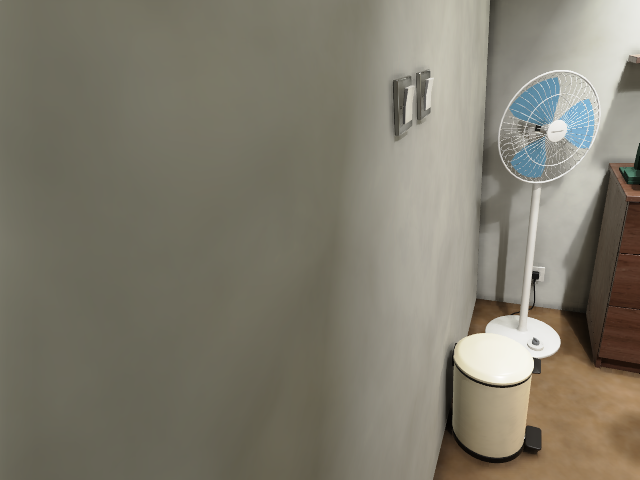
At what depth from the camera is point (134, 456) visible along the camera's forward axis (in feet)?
0.82

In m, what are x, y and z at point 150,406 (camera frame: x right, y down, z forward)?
(-0.106, 0.104, 0.257)

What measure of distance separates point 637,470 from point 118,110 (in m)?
1.79

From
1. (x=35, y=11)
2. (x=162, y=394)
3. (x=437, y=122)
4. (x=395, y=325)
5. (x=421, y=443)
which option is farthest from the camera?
(x=421, y=443)

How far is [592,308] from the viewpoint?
6.327ft

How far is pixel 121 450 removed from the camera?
240 millimetres

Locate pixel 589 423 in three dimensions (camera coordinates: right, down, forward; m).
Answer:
(0.991, 0.675, 1.509)

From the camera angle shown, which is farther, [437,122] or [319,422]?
[437,122]

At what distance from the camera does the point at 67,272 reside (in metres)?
0.20

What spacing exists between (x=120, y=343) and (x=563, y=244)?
220.1 centimetres

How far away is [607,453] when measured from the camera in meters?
1.40

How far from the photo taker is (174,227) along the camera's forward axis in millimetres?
262

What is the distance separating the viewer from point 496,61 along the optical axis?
5.958 ft

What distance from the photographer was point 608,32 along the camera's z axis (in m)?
1.61

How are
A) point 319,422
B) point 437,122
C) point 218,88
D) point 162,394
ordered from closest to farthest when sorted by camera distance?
point 162,394 → point 218,88 → point 319,422 → point 437,122

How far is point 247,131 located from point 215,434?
23.7 centimetres

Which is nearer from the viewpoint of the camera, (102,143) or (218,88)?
(102,143)

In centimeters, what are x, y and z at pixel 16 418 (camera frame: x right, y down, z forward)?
(-13.8, 8.1, 18.7)

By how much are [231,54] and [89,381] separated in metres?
0.23

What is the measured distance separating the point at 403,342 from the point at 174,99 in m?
0.71

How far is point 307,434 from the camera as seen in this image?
466mm

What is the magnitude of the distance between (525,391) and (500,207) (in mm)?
1025

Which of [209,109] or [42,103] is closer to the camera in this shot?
[42,103]
